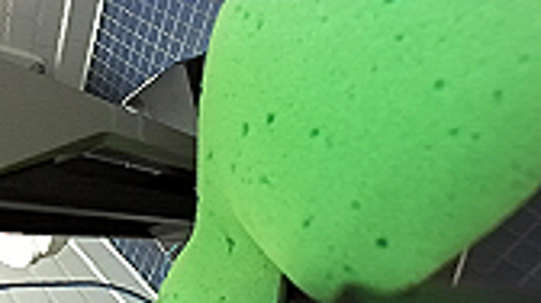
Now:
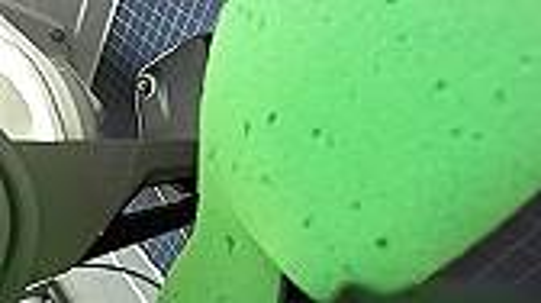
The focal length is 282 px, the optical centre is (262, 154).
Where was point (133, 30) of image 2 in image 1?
[116, 56]
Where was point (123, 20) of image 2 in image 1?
[105, 46]
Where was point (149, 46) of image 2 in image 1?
[135, 72]
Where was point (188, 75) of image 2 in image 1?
[172, 106]
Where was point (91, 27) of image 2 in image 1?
[73, 56]
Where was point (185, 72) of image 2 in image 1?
[168, 103]
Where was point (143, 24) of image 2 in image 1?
[126, 49]
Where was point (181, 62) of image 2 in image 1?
[164, 93]
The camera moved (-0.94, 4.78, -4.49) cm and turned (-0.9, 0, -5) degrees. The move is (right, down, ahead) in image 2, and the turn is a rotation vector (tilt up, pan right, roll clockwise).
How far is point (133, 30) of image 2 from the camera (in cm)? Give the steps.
Same point in image 1: (116, 56)
Lens distortion: small
With the camera's turn undone = (116, 56) rotated by (0.9, 0, 5) degrees = (124, 39)
Shift in x = 124 − 133 = -9 px, too small to triangulate
Depth by eye ≈ 106.2 cm
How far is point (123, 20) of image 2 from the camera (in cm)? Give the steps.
Same point in image 1: (105, 46)
Lens distortion: small
With the camera's turn undone = (105, 46) rotated by (0.9, 0, 5) degrees = (114, 27)
Shift in x = 114 − 123 = -9 px, too small to triangulate
Depth by eye ≈ 107.9 cm
